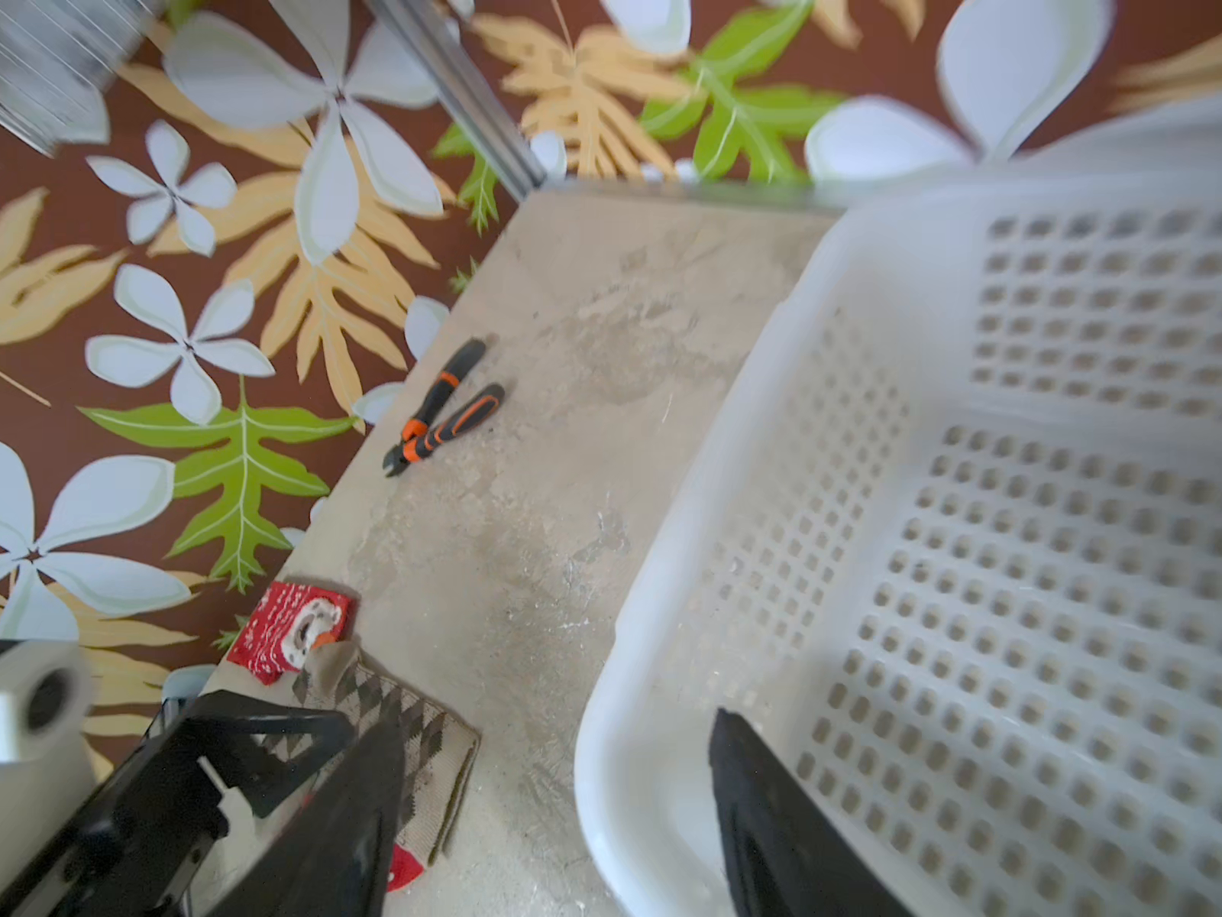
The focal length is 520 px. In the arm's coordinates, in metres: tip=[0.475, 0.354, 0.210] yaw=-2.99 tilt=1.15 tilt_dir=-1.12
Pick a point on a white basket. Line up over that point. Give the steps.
White basket: at (964, 571)
Where the gripper would land: (794, 798)
Gap right in the picture ≈ 0.090 m
Gap up in the picture ≈ 0.075 m
Picture right, in the arm's axes = (cos(yaw), sin(yaw)) = (cos(-2.99), sin(-2.99)) = (-0.989, -0.151)
Picture up, in the arm's axes = (-sin(yaw), cos(yaw)) = (0.151, -0.989)
Move = gap right × picture right + gap up × picture up = 0.090 × (-0.989, -0.151) + 0.075 × (0.151, -0.989) = (-0.078, -0.088) m
Target = tip + move = (0.475, 0.354) + (-0.078, -0.088) = (0.397, 0.266) m
Distance to move = √((-0.078)² + (-0.088)²) = 0.118 m
Lined up before moving (within 0.02 m)? 0.118 ≥ 0.02, so no
